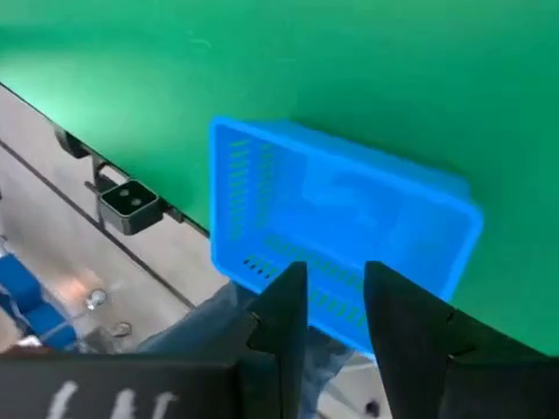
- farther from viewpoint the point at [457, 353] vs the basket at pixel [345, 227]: the basket at pixel [345, 227]
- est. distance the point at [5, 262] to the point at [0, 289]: 0.22 meters
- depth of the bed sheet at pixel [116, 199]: not found
